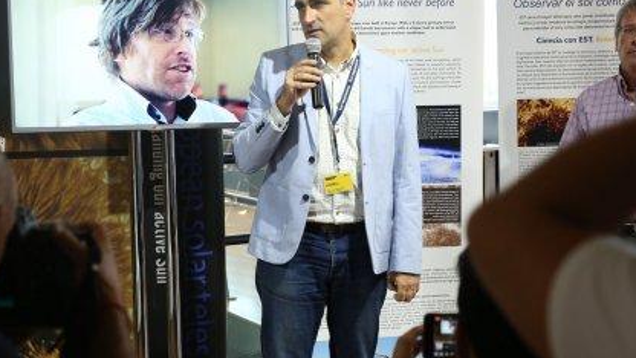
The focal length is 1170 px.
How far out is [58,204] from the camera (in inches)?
188

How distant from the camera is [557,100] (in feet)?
16.4

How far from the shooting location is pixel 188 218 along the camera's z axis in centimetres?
468

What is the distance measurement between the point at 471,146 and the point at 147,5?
1.45m

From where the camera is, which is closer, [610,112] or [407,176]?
[407,176]

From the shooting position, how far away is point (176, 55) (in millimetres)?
4224

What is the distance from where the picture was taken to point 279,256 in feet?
12.5

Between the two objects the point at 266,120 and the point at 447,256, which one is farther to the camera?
the point at 447,256

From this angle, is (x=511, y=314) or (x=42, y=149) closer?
(x=511, y=314)

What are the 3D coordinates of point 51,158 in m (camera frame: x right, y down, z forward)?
(-1.07, -0.08, 4.73)

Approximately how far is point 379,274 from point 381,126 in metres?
0.50

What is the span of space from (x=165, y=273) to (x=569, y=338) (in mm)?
3909

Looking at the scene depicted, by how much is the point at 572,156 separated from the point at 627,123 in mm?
56

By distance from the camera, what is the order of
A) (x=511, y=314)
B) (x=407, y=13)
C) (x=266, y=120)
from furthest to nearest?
(x=407, y=13), (x=266, y=120), (x=511, y=314)

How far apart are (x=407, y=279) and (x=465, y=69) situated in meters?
1.19

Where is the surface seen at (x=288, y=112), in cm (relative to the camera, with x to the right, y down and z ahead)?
(-10, -21, 378)

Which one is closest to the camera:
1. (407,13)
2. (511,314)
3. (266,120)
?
(511,314)

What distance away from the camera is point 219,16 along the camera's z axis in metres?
4.25

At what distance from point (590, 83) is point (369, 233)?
5.42 feet

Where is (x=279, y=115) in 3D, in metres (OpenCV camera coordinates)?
(-0.13, -0.20, 3.78)

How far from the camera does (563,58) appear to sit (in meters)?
4.99

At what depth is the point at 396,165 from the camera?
13.1 feet

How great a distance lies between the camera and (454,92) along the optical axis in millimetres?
4745
